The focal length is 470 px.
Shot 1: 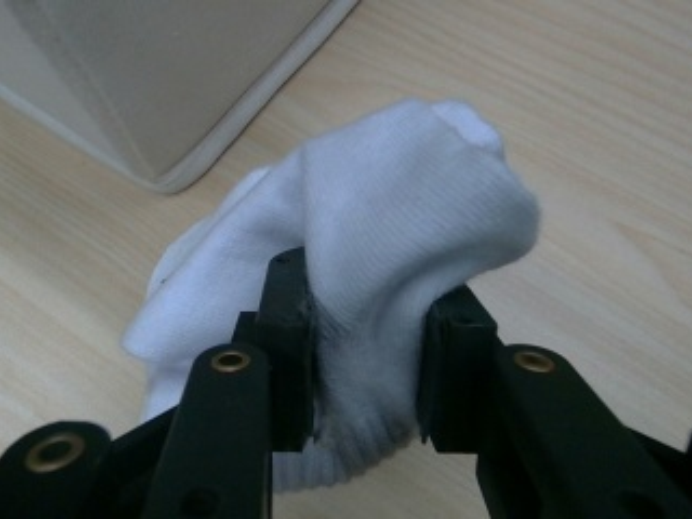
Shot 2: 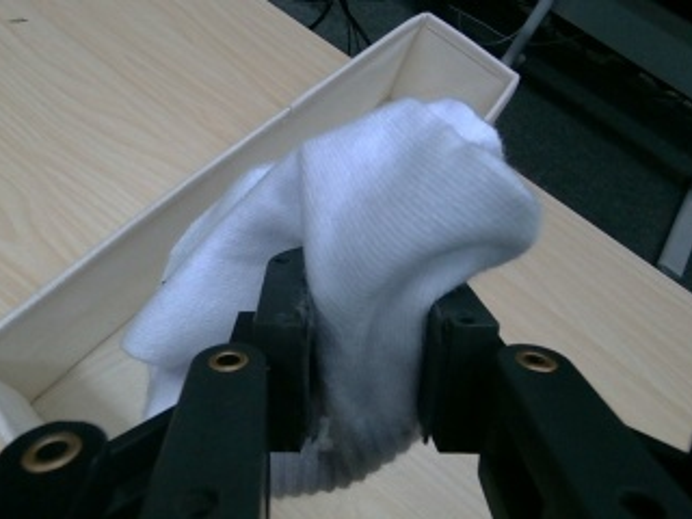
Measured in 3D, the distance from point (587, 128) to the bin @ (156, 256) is 177.0 cm.
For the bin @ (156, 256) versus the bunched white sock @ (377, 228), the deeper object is the bin.
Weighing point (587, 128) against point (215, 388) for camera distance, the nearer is point (215, 388).
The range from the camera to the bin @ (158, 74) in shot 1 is 14.2 cm.
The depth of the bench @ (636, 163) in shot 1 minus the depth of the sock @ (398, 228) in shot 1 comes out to 12.4 cm.
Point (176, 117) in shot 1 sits 16.2 cm from the camera.
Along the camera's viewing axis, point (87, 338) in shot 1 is 16.6 cm out.
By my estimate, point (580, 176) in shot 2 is 155.7 cm from the camera.
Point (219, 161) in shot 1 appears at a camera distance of 19.3 cm.
